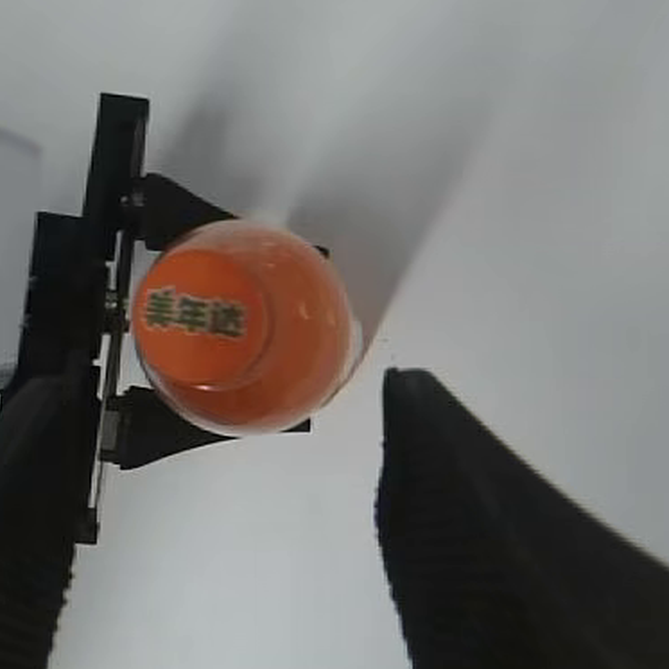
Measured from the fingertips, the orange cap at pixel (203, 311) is 70 millimetres away.
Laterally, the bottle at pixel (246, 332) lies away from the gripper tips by 5 millimetres right.
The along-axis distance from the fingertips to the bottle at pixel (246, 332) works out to 67 millimetres.
